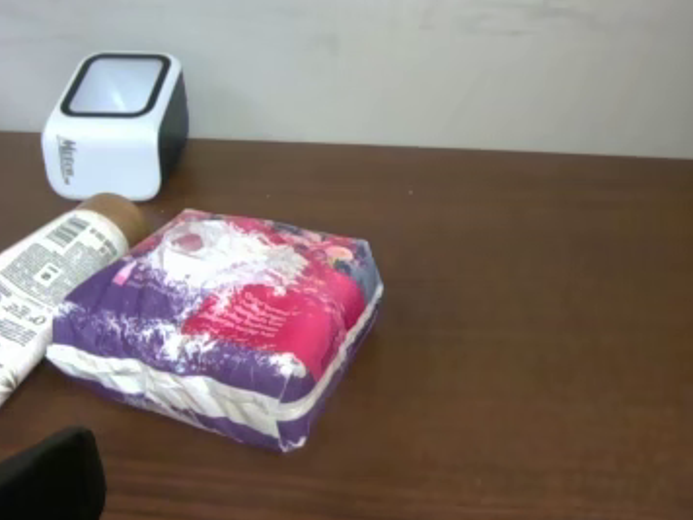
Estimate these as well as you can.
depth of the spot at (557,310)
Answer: ~393 millimeters.
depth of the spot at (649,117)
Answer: ~575 millimeters.
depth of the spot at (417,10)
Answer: ~550 millimeters.
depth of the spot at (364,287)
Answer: ~338 millimeters.
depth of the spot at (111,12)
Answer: ~587 millimeters.
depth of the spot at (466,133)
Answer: ~608 millimeters.
